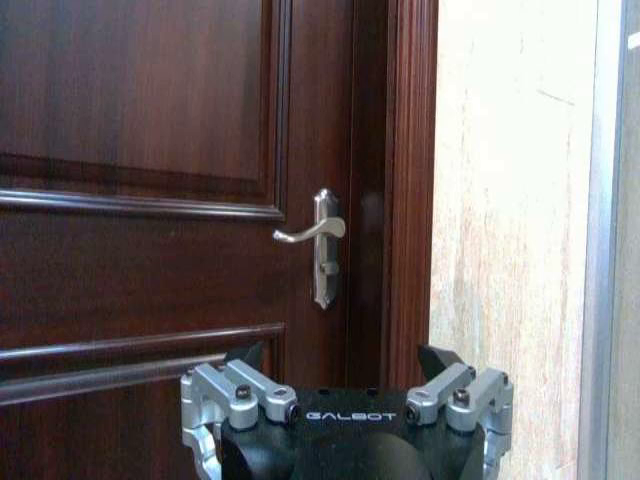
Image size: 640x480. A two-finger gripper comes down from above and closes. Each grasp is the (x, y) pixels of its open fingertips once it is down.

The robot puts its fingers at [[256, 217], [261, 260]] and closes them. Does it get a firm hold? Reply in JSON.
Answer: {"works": false, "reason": "slips"}

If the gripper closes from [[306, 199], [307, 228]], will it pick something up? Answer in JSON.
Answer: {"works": false, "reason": "finger_hits_object"}

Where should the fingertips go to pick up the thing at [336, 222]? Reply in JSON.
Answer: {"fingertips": [[303, 216], [304, 246]]}

